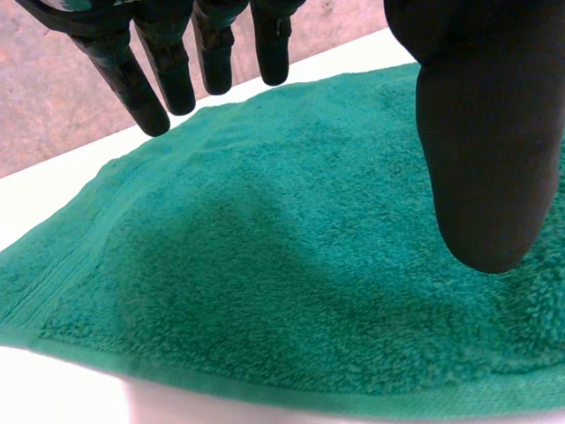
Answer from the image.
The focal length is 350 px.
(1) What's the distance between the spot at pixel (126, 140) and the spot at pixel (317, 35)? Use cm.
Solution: 41.2 cm
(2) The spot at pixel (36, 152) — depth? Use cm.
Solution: 50.2 cm
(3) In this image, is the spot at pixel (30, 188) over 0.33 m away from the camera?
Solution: yes
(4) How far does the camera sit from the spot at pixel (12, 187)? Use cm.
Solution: 43.9 cm
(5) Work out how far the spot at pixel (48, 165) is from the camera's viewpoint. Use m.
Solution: 0.484 m
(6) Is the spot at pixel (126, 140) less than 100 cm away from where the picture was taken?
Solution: yes
